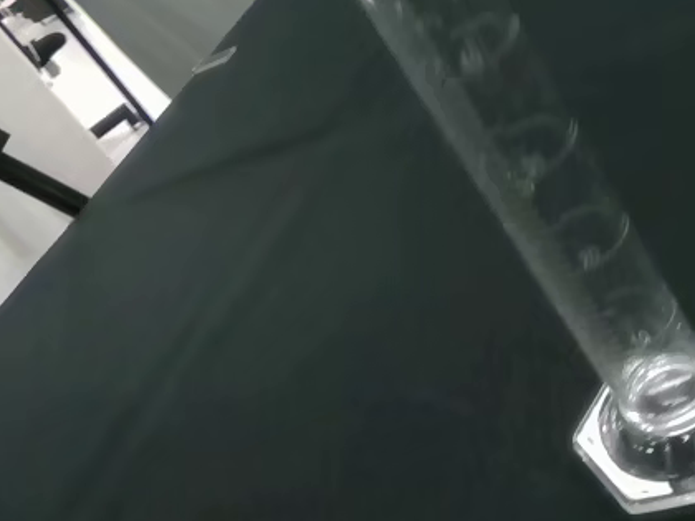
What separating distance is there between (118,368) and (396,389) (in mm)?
200

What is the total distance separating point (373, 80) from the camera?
2.035 feet

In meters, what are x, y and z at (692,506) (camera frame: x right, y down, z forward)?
(0.091, 0.065, 0.268)

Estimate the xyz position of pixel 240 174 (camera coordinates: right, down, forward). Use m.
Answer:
(-0.066, -0.053, 0.625)

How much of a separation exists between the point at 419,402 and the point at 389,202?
149 millimetres

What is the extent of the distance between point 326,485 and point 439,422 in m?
0.046

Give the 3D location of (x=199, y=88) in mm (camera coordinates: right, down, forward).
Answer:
(-121, -141, 823)

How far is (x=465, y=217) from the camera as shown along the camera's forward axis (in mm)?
438

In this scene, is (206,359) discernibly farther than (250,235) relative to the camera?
No

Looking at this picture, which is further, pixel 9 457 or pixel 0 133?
pixel 0 133

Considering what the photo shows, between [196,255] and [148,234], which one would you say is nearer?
[196,255]

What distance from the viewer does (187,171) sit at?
26.99 inches

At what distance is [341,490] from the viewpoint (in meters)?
0.351

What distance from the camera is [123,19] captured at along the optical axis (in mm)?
2214

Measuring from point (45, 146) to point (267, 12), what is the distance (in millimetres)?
2162

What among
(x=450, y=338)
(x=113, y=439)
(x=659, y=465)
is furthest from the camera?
(x=113, y=439)

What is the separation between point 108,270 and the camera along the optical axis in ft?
2.068

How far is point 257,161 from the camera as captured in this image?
0.628 meters

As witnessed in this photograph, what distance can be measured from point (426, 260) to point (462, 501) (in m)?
0.137

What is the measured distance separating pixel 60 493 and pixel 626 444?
27.6 centimetres

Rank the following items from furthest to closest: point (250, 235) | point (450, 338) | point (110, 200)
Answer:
point (110, 200) > point (250, 235) > point (450, 338)

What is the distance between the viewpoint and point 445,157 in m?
0.489

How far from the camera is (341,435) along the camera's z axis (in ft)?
1.226
